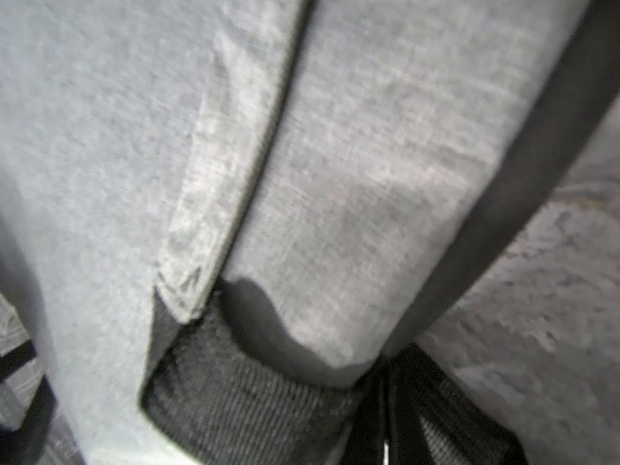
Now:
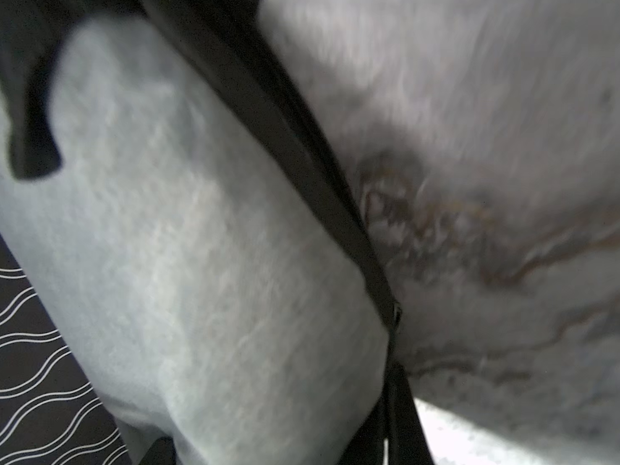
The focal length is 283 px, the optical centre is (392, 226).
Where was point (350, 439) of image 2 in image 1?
moved
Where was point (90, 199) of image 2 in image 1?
out of view
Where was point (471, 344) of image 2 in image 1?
out of view
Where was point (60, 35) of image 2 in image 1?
out of view
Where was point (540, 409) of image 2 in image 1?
out of view
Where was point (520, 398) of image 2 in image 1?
out of view
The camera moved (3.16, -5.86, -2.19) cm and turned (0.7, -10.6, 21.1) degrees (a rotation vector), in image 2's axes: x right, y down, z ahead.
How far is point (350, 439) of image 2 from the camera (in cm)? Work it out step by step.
Match in image 1: it moved, so can't triangulate
Depth by eye ≈ 6.6 cm
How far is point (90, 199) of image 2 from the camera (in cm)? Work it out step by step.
Match in image 1: out of view, so can't triangulate
Depth by eye ≈ 6.2 cm
